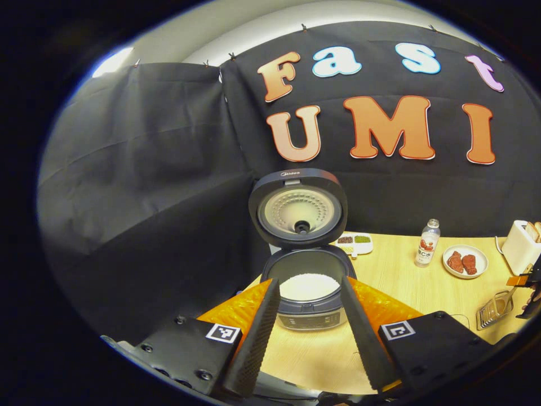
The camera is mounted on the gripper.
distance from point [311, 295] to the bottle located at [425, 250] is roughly 0.387 metres
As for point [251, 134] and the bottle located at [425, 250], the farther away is point [251, 134].
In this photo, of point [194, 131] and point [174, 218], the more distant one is point [194, 131].
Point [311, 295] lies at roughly 0.403 metres from the camera.
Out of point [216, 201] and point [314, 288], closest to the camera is point [314, 288].
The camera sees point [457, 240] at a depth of 0.419 metres.
